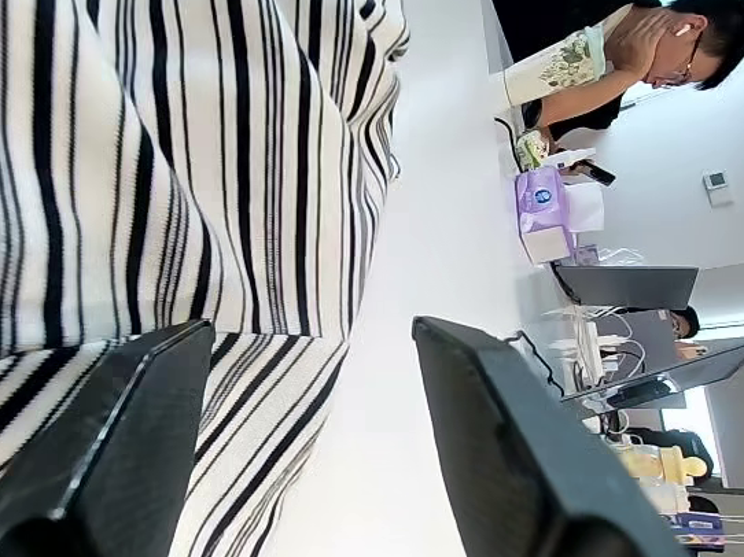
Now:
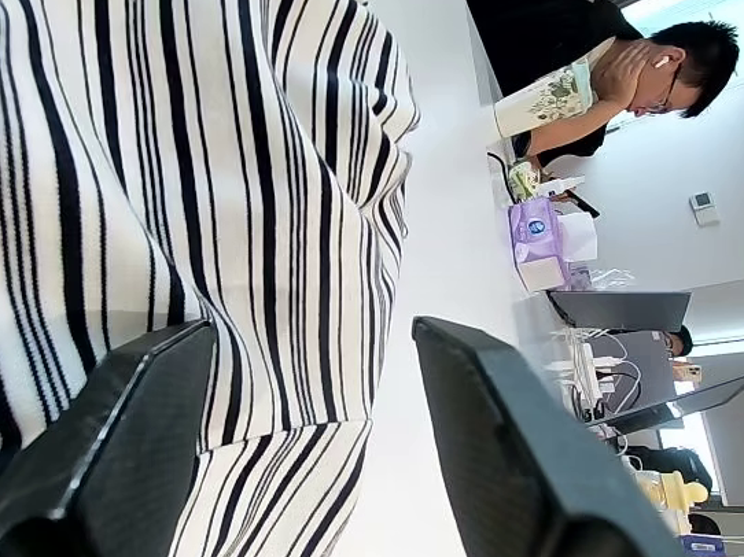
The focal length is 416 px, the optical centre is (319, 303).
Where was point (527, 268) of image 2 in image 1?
[532, 238]
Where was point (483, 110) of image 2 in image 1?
[493, 77]
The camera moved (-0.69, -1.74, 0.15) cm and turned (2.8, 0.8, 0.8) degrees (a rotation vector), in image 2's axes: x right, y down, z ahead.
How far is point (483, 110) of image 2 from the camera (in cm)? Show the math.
Same point in image 1: (493, 77)
Lens distortion: small
Without the rotation = (493, 77) rotated by (-2.8, -0.8, -0.8) degrees = (479, 102)
Disparity in y = 102 - 110 = -8 px, too small to triangulate
Depth: about 68.3 cm
